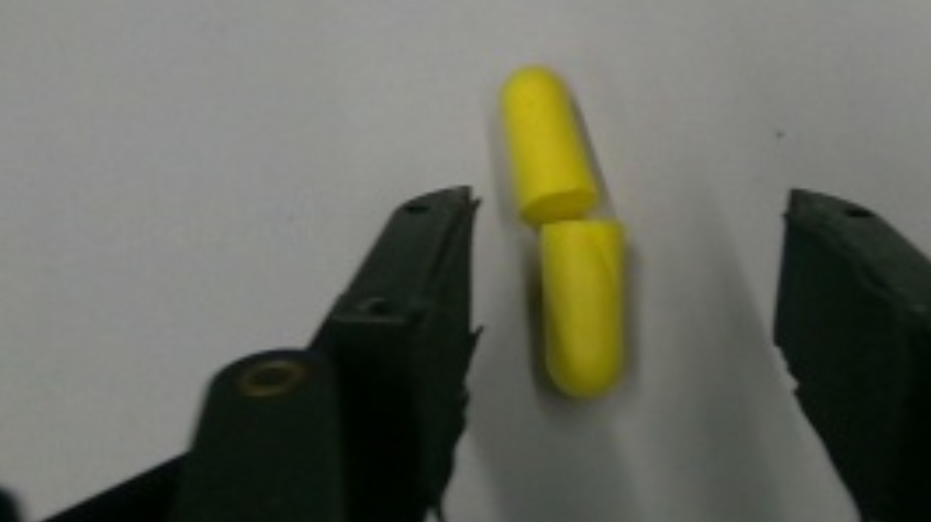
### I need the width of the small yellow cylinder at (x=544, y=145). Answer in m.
It measures about 0.011 metres.

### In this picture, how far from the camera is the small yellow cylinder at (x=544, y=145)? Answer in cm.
The small yellow cylinder at (x=544, y=145) sits about 11.3 centimetres away.

